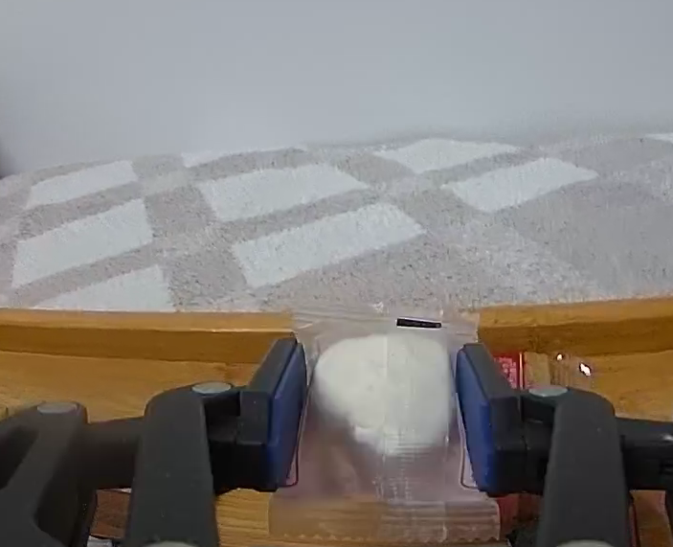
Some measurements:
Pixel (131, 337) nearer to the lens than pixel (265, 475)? No.
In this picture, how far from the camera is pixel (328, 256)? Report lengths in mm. 365 mm.
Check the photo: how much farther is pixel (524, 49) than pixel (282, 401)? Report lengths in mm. 374 mm.
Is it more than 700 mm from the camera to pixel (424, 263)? No.
